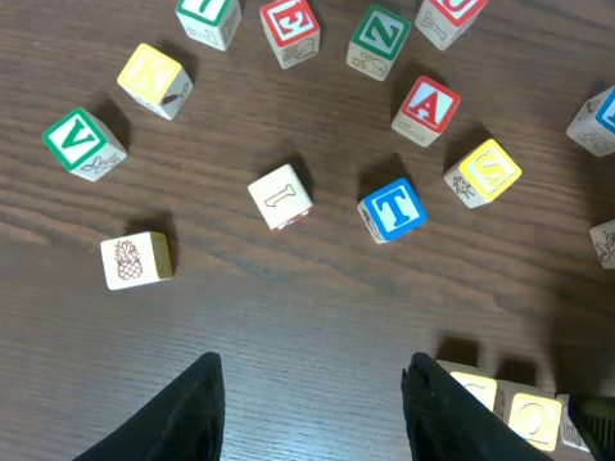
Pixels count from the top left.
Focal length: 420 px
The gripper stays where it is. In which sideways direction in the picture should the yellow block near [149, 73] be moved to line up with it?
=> right
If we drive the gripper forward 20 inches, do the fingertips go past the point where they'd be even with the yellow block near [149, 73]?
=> yes
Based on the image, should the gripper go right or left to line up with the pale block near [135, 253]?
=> left
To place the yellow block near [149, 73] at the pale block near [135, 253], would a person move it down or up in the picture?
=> down
